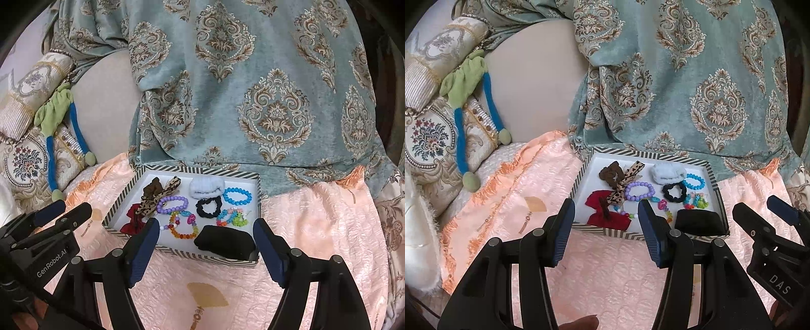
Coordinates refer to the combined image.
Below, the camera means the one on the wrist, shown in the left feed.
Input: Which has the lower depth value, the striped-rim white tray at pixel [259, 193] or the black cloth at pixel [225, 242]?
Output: the black cloth
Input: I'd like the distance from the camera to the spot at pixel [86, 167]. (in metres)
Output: 0.651 meters
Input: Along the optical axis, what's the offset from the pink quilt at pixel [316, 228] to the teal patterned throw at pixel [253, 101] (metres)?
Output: 0.105 meters
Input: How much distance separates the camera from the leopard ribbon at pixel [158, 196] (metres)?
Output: 0.361 meters
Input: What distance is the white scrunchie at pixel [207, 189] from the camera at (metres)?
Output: 0.354 meters
